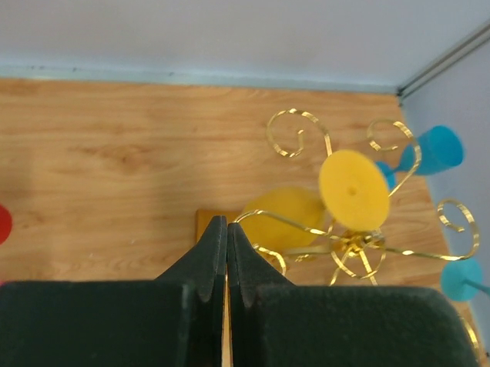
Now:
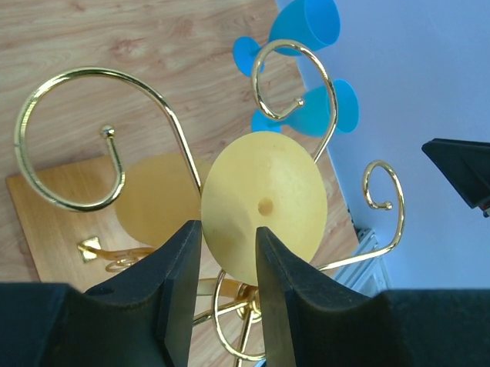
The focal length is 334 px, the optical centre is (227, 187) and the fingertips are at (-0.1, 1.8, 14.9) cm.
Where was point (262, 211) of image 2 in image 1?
[349, 193]
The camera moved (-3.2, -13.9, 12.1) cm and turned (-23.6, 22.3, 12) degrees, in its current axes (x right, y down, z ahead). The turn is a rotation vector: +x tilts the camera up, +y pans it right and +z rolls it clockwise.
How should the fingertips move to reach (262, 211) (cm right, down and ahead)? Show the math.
In image 1: (349, 193)
Lens distortion: small
Without the rotation = (349, 193) rotated by (23.6, -22.3, -12) degrees = (201, 38)
Parallax in y = 38 - 211 = -173 px
Pixels from centre = 38 - 187 = -149 px
Depth = (focal length * move down - pixels from centre * move ahead) / parallax = (334 * (-13.9) - (-149) * 12.1) / (-173) = (-4642.6 - (-1802.9)) / (-173) = -2839.7 / (-173) = 16.4 cm
Right of the camera = (x - centre x) * depth / focal length = (262 - 227) * 16.4 / 334 = 1.7 cm
Down from the camera = (y - centre y) * depth / focal length = (211 - 187) * 16.4 / 334 = 1.2 cm
Offset = (right, down, depth) - fingertips = (1.7, 1.2, 16.4) - (-0.1, 1.8, 14.9) = (1.8, -0.6, 1.5) cm
Between the fingers? maybe
